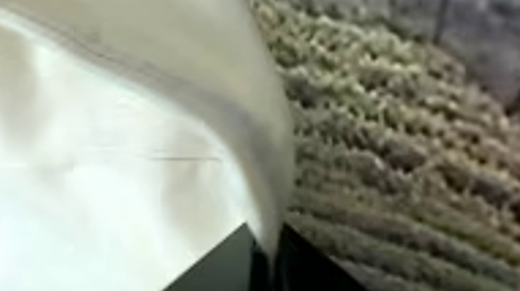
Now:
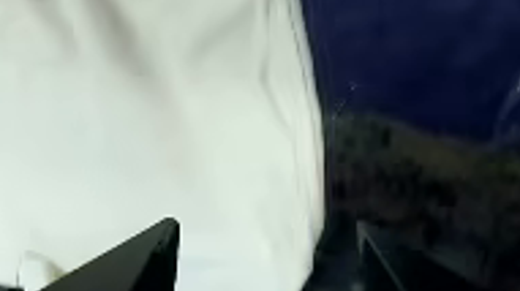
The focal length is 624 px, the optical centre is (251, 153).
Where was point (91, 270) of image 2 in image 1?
on the gripper
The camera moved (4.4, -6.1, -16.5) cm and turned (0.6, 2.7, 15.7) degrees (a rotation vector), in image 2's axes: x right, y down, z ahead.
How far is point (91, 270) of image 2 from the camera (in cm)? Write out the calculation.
Match in image 1: it moves with the camera, so can't triangulate
Estimated depth ≈ 14.1 cm
